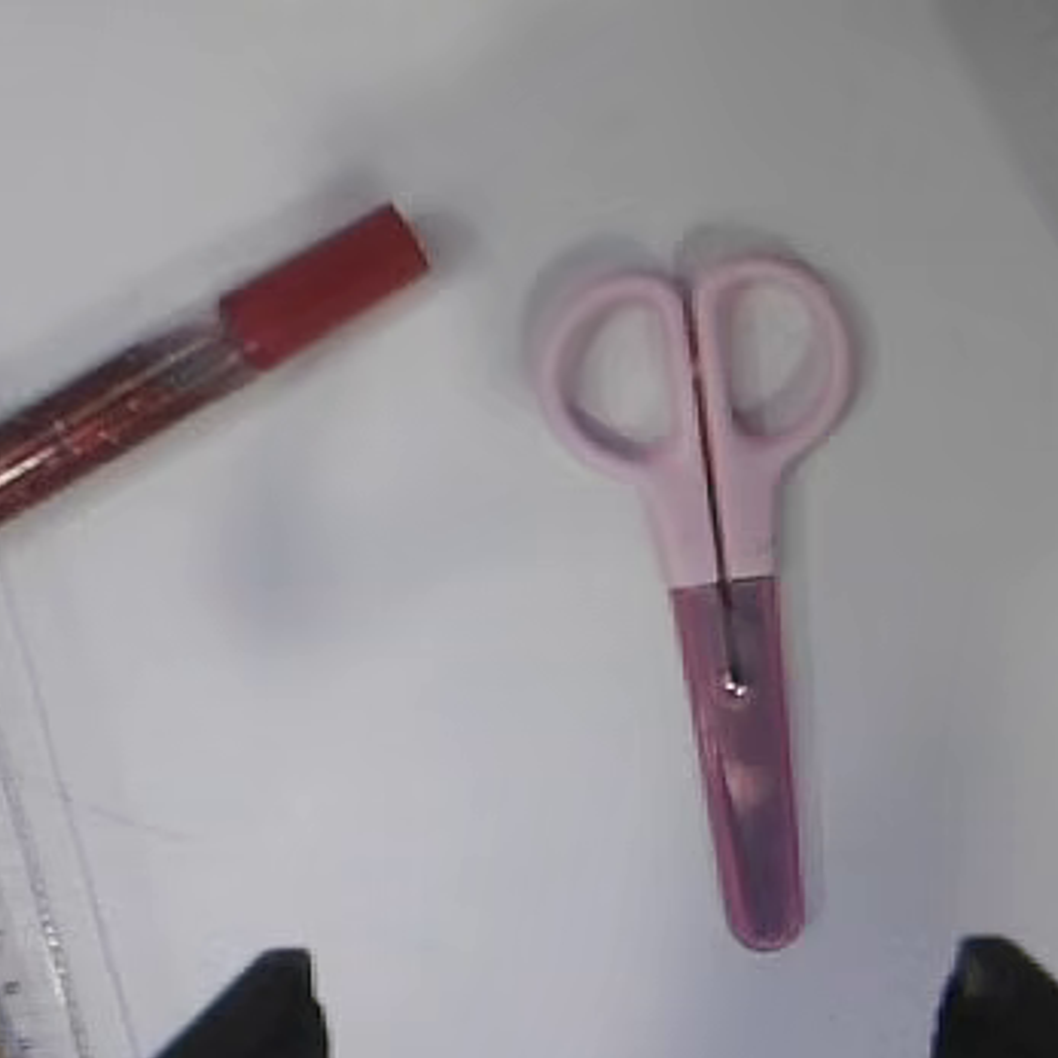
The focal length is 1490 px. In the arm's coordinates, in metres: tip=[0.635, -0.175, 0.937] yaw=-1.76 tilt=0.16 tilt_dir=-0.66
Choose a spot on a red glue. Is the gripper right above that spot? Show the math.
Red glue: at (59, 443)
Where the gripper would land: (550, 581)
Gap right in the picture ≈ -0.078 m
Gap up in the picture ≈ 0.025 m
Picture right, in the arm's axes = (cos(yaw), sin(yaw)) = (cos(-1.76), sin(-1.76)) = (-0.188, -0.982)
Picture up, in the arm's axes = (-sin(yaw), cos(yaw)) = (0.982, -0.188)
Move = gap right × picture right + gap up × picture up = -0.078 × (-0.188, -0.982) + 0.025 × (0.982, -0.188) = (0.039, 0.072) m
New position = tip + move = (0.635, -0.175) + (0.039, 0.072) = (0.674, -0.103) m
Length of the move = √(0.039² + 0.072²) = 0.082 m
Lined up (within 0.02 m)? 0.082 ≥ 0.02, so no
